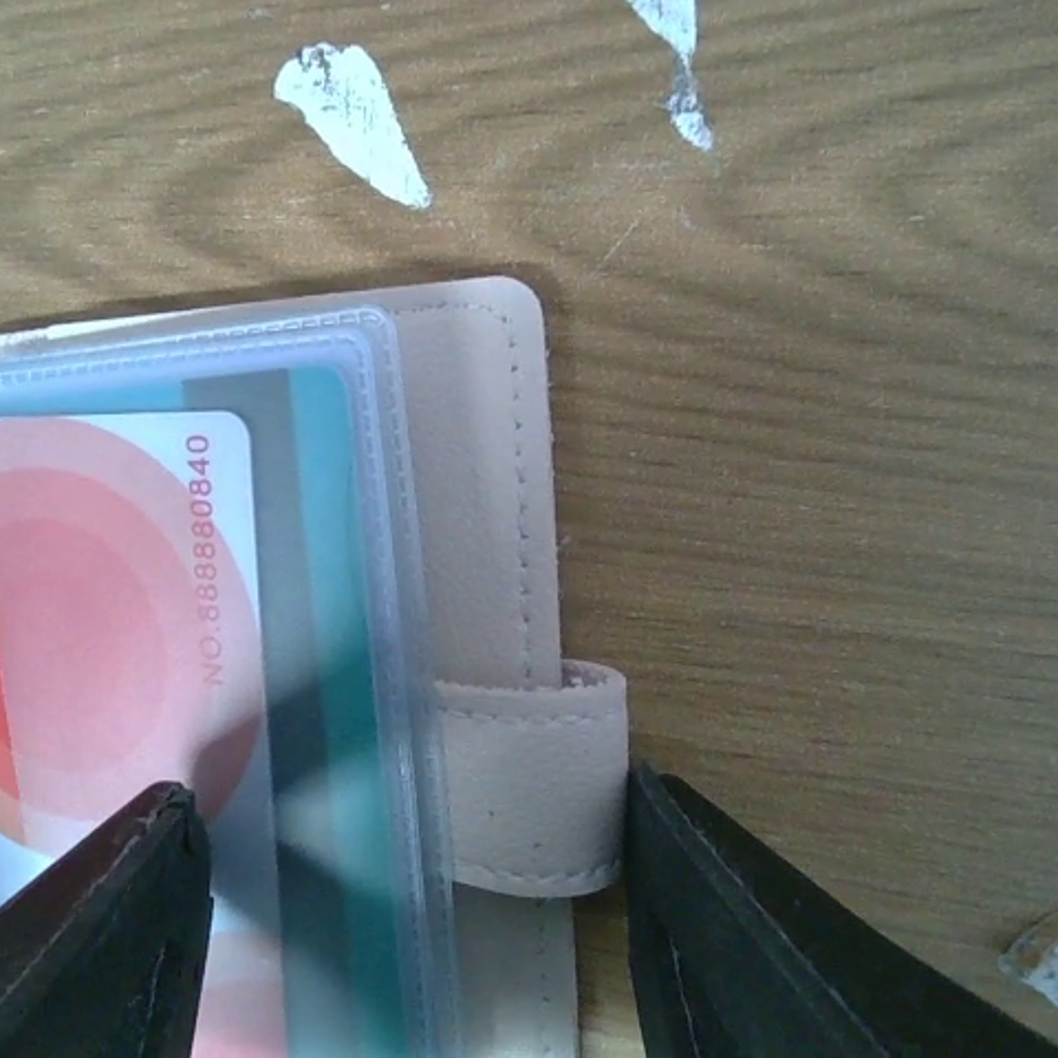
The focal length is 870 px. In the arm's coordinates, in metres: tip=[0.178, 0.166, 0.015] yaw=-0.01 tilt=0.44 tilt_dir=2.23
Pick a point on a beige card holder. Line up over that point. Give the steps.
Beige card holder: pixel (532, 717)
Going straight down, the gripper lands at: (415, 828)
Gap right in the picture ≈ 0.013 m
Gap up in the picture ≈ 0.013 m
Picture right, in the arm's axes = (cos(yaw), sin(yaw)) = (cos(-0.01), sin(-0.01)) = (1.000, -0.010)
Picture up, in the arm's axes = (-sin(yaw), cos(yaw)) = (0.010, 1.000)
Move = gap right · picture right + gap up · picture up = 0.013 · (1.000, -0.010) + 0.013 · (0.010, 1.000) = (0.013, 0.013) m
Target = tip + move = (0.178, 0.166) + (0.013, 0.013) = (0.191, 0.179) m
Length of the move = √(0.013² + 0.013²) = 0.018 m
Lined up before the move (within 0.02 m)? 0.018 < 0.02, so yes
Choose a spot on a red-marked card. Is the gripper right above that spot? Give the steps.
Red-marked card: pixel (71, 616)
Going straight down, the gripper lands at: (415, 828)
Gap right in the picture ≈ -0.040 m
Gap up in the picture ≈ 0.023 m
Picture right, in the arm's axes = (cos(yaw), sin(yaw)) = (cos(-0.01), sin(-0.01)) = (1.000, -0.010)
Picture up, in the arm's axes = (-sin(yaw), cos(yaw)) = (0.010, 1.000)
Move = gap right · picture right + gap up · picture up = -0.040 · (1.000, -0.010) + 0.023 · (0.010, 1.000) = (-0.040, 0.023) m
Target = tip + move = (0.178, 0.166) + (-0.040, 0.023) = (0.138, 0.189) m
Length of the move = √((-0.040)² + 0.023²) = 0.046 m
Lined up (within 0.02 m)? 0.046 ≥ 0.02, so no
